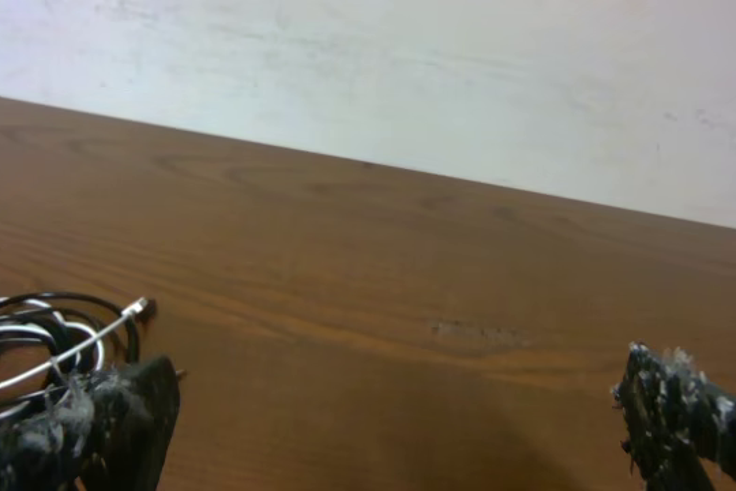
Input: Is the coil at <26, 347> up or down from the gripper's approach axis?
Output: Go down.
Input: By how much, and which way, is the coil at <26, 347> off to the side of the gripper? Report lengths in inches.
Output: About 9.3 inches left.
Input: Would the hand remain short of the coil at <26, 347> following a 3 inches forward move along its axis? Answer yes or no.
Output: yes
